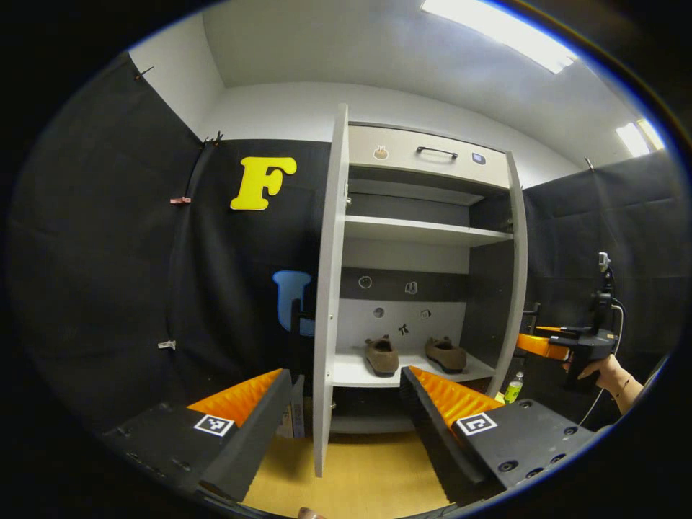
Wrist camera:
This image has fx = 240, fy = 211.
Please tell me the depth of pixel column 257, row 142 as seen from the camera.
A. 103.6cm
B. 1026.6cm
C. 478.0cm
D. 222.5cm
A
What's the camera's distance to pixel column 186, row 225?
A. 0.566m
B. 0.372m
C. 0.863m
C
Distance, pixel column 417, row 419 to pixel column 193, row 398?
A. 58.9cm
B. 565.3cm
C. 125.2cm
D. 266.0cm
C
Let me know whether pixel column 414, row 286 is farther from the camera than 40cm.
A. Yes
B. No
A
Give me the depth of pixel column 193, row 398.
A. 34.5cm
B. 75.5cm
B
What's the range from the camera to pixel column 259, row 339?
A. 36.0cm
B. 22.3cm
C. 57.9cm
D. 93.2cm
D
